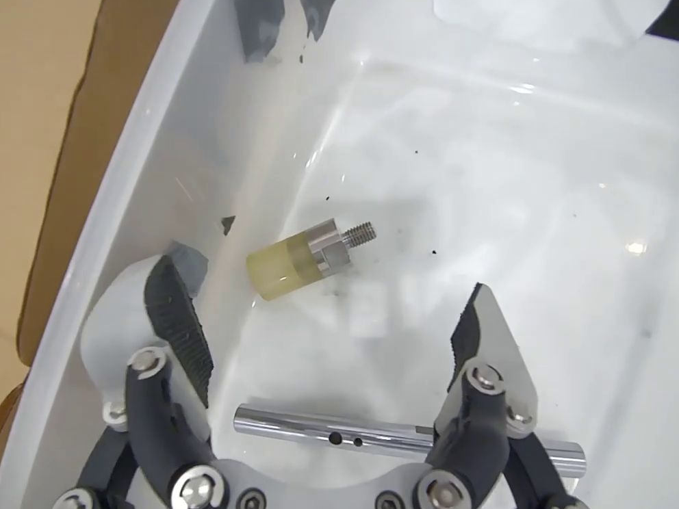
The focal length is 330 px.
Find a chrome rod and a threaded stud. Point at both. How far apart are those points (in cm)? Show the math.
Chrome rod: at (335, 432), depth ≈ 15.3 cm
Threaded stud: at (301, 256), depth ≈ 15.4 cm
Difference in the image plane ≈ 8.3 cm
Depth difference = 15.4 − 15.3 = 0.1 cm
Straight-line distance = √(difference in the image plane² + depth difference²) = √(8.3² + 0.1²) = 8.3 cm
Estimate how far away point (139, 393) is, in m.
0.077
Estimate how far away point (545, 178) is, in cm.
15.0
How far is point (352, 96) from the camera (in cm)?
17.3
